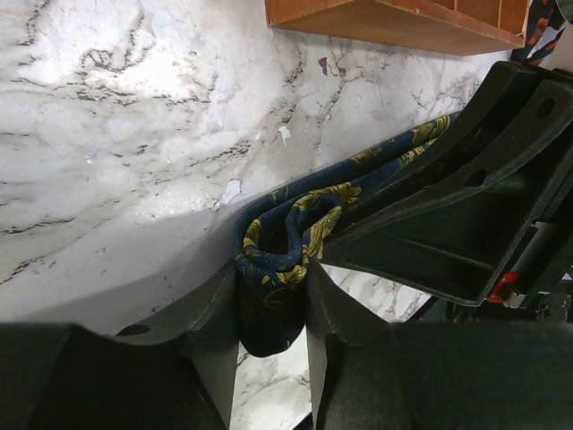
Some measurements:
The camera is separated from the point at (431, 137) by 259 mm.
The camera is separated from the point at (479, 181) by 141 mm.
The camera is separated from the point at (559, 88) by 123 mm.
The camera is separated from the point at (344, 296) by 98 mm.
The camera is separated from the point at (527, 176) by 135 mm.
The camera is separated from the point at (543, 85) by 130 mm.
